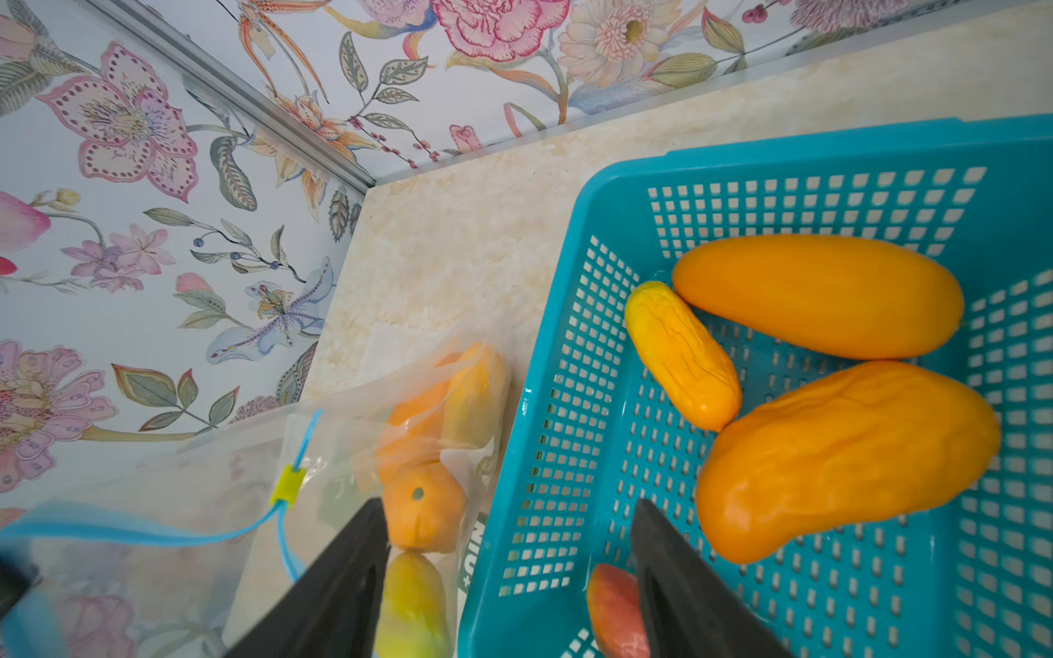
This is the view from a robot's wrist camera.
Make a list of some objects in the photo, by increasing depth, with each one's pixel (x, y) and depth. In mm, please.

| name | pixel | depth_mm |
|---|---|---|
| orange toy vegetable | [875, 441] | 190 |
| orange toy vegetable | [853, 298] | 207 |
| orange toy fruit | [424, 506] | 234 |
| orange toy fruit | [612, 596] | 241 |
| orange toy vegetable | [698, 378] | 251 |
| orange toy vegetable | [474, 404] | 315 |

